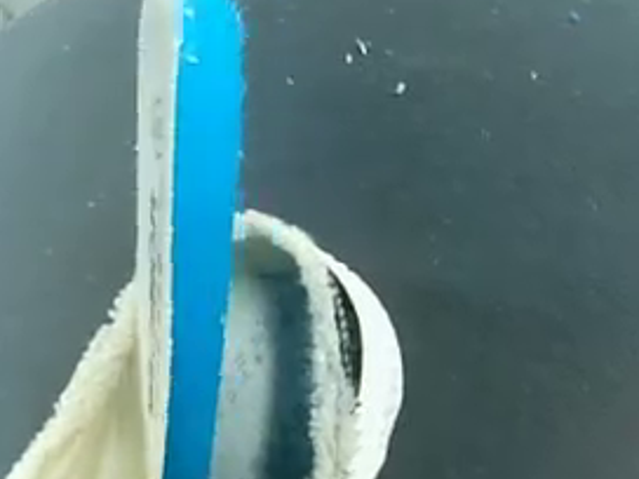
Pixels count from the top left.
The z-distance from the camera to the surface at (308, 36) is 19.3 centimetres.
Between the surface at (365, 250) and the surface at (19, 430), the nearer to the camera turns out to be the surface at (365, 250).
From where the picture was taken, the surface at (468, 170) is about 15.7 centimetres away.
The distance from the camera to the surface at (579, 189) is 14.3 centimetres.
The depth of the surface at (463, 219) is 15.3 centimetres.
The camera's distance to the surface at (381, 285) comes out to 15.5 centimetres.
The 3D distance between the surface at (381, 285) and the surface at (19, 430) comes to 17.5 centimetres.
